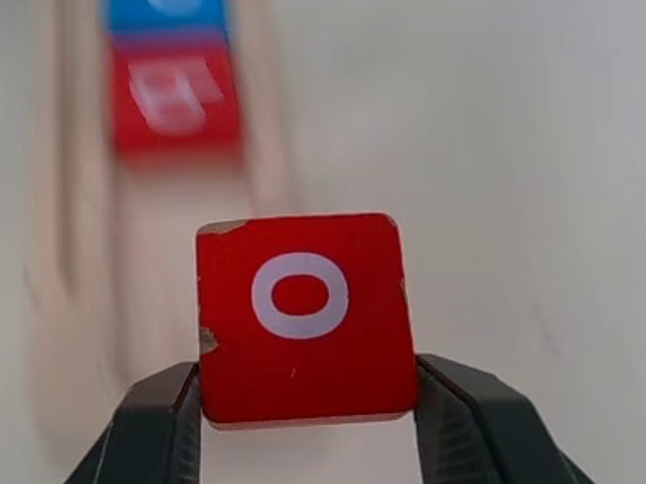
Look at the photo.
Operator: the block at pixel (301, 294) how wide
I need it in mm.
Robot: 31 mm.
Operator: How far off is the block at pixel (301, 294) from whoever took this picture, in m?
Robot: 0.10 m.
